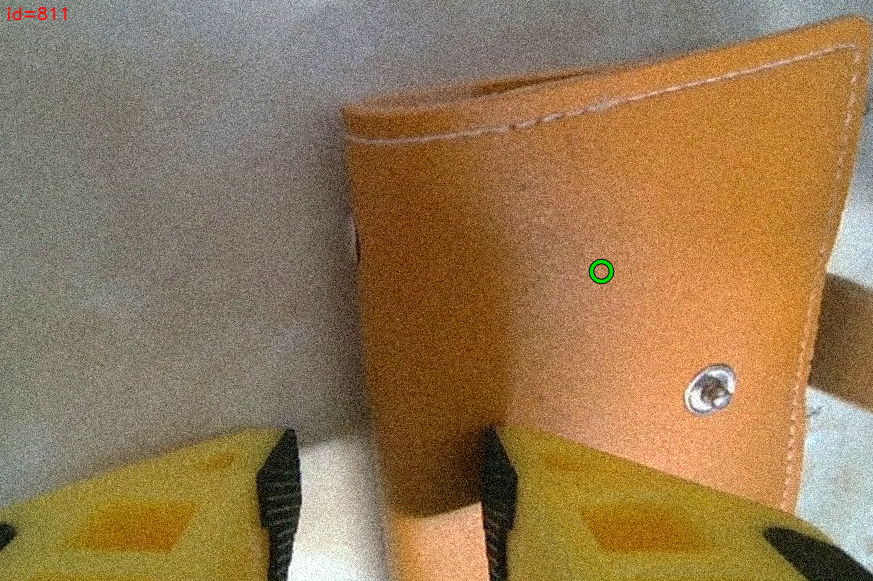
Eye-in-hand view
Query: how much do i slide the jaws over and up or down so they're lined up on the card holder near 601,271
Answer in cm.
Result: right 2.7cm, up 2.7cm
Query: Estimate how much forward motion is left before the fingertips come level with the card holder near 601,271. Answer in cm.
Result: 0.6cm
